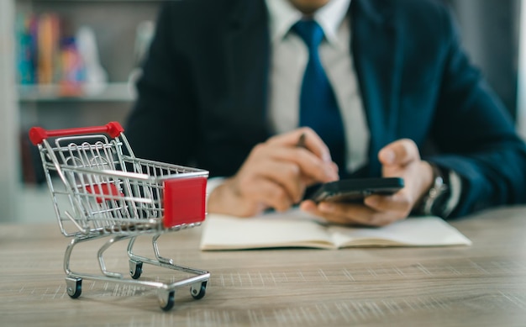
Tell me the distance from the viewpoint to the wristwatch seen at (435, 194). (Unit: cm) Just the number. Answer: 99.4
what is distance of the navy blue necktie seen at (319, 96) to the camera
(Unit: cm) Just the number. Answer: 118.7
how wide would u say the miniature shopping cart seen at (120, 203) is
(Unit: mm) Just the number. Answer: 113
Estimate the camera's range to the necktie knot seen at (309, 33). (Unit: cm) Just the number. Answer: 119.6
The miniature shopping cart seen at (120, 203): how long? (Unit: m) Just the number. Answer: 0.186
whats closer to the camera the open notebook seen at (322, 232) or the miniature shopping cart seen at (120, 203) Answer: miniature shopping cart
